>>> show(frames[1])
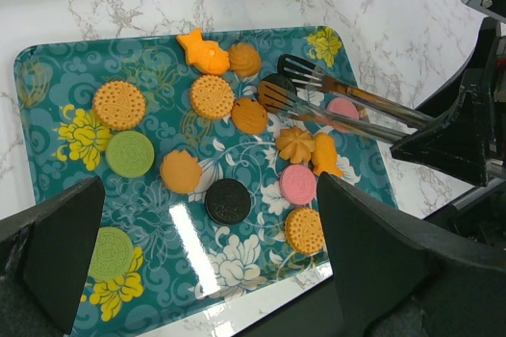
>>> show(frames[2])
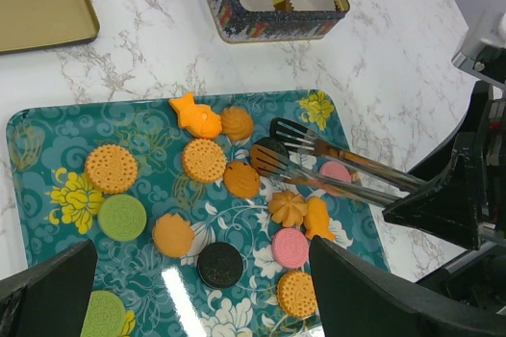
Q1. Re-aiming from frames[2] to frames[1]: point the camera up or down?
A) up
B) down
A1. B)

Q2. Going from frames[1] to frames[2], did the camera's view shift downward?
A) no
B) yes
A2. A)

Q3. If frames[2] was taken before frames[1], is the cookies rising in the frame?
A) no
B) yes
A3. B)

